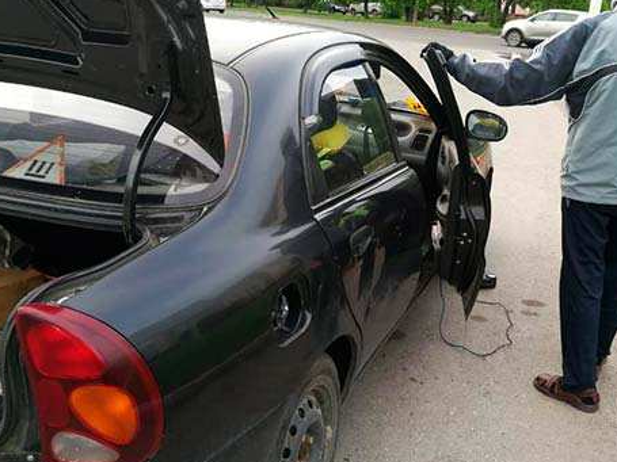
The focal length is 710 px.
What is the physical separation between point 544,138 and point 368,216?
821 cm

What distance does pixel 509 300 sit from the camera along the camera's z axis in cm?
455

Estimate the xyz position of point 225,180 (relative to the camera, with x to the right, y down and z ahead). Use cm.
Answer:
(-23, -14, 206)

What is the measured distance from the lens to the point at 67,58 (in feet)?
6.84

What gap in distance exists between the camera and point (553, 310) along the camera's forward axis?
4412mm

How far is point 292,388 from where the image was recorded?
81.8 inches

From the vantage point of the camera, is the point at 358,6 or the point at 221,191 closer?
the point at 221,191

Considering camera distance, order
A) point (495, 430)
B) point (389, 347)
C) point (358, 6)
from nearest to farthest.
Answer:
point (495, 430) → point (389, 347) → point (358, 6)

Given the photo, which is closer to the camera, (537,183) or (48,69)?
(48,69)

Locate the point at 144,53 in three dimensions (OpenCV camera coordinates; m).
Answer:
(-0.44, -0.47, 1.95)

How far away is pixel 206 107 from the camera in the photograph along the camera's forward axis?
1.98 metres

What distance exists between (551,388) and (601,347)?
0.43 meters

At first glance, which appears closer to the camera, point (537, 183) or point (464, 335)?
point (464, 335)

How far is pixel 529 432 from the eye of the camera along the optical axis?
313 cm

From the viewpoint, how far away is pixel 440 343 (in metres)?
3.90

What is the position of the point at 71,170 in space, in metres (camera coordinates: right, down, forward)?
(-0.74, -0.19, 2.29)

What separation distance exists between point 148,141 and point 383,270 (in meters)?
1.11

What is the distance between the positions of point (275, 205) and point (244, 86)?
0.45 m

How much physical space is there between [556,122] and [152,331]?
445 inches

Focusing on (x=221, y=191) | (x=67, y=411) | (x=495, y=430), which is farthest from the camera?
(x=495, y=430)

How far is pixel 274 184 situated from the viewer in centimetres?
212

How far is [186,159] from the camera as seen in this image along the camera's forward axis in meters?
2.16

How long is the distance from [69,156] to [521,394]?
2364 millimetres
